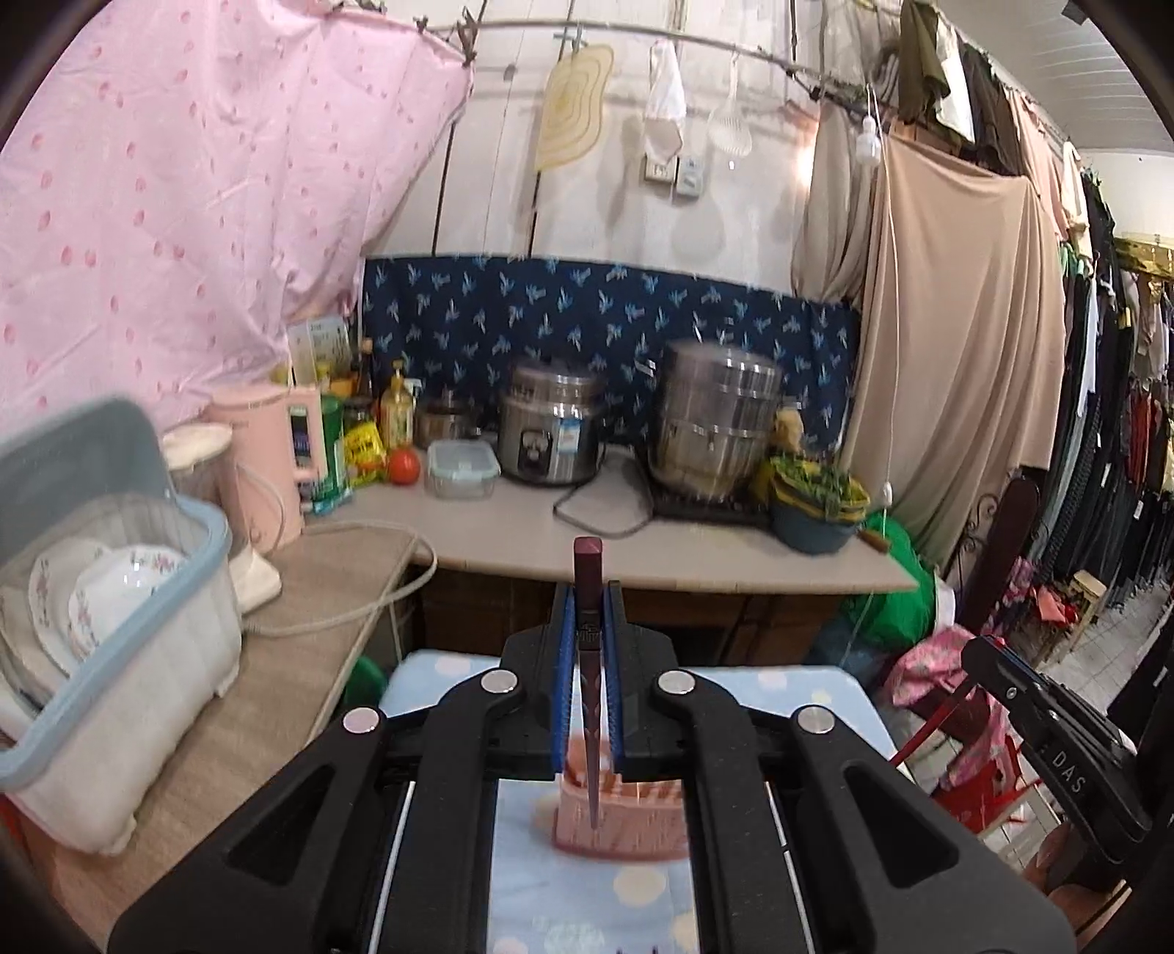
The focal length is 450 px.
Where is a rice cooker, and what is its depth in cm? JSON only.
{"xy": [551, 439], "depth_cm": 97.1}
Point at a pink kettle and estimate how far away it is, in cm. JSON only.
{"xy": [271, 456], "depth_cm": 55.9}
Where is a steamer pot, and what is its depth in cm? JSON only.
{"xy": [715, 425], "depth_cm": 89.1}
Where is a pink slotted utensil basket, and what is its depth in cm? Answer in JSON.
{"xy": [630, 817], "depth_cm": 28.5}
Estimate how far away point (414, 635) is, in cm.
94.2
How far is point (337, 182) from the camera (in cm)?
74.7
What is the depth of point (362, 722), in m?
0.062
